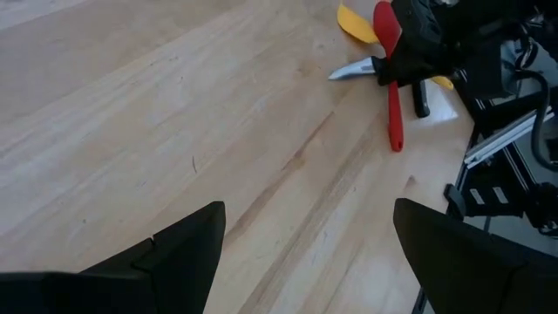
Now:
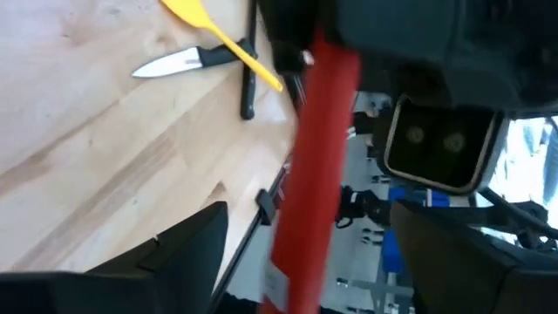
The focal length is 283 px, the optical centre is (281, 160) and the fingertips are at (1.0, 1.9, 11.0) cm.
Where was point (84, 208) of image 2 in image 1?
[326, 191]
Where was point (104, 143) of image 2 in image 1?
[330, 142]
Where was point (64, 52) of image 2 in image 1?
[300, 81]
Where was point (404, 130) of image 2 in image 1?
out of view
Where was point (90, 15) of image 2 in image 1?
[310, 52]
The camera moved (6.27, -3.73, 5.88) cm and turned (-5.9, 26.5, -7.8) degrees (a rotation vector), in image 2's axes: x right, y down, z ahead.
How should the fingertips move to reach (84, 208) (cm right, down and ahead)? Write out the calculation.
Same point in image 1: (326, 191)
Lens distortion: small
Without the rotation = (326, 191) rotated by (5.9, -26.5, 7.8) degrees = (190, 159)
Parallax in x = 190 - 84 = 106 px
Pixels from centre = 190 - 281 = -91 px
Depth = (focal length * move right - pixels from centre * move ahead) / parallax = (283 * 6.27 - (-91) * 5.88) / 106 = (1774.41 - (-535.08)) / 106 = 2309.49 / 106 = 21.8 cm
Right of the camera: about -15.4 cm
Down from the camera: about 3.7 cm
Offset = (right, down, depth) - fingertips = (-15.4, 3.7, 21.8) - (1.0, 1.9, 11.0) = (-16.4, 1.8, 10.8) cm
Between the fingers? no
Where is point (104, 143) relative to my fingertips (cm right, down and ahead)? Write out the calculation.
Same point in image 1: (330, 142)
Lens distortion: small
Without the rotation = (330, 142) rotated by (5.9, -26.5, 7.8) degrees = (201, 109)
Parallax in x = 201 - 104 = 97 px
Pixels from centre = 201 - 281 = -80 px
Depth = (focal length * move right - pixels from centre * move ahead) / parallax = (283 * 6.27 - (-80) * 5.88) / 97 = (1774.41 - (-470.4)) / 97 = 2244.81 / 97 = 23.1 cm
Right of the camera: about -14.6 cm
Down from the camera: about -1.4 cm
Offset = (right, down, depth) - fingertips = (-14.6, -1.4, 23.1) - (1.0, 1.9, 11.0) = (-15.6, -3.3, 12.1) cm
Between the fingers? no
